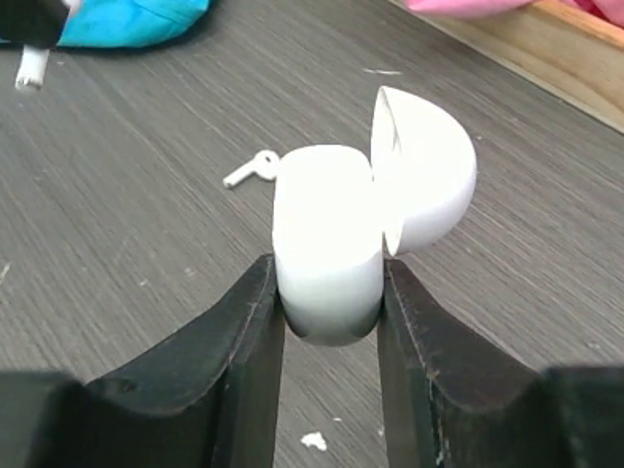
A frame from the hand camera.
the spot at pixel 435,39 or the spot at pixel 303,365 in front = the spot at pixel 303,365
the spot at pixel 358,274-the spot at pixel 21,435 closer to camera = the spot at pixel 21,435
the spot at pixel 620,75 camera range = 33 cm
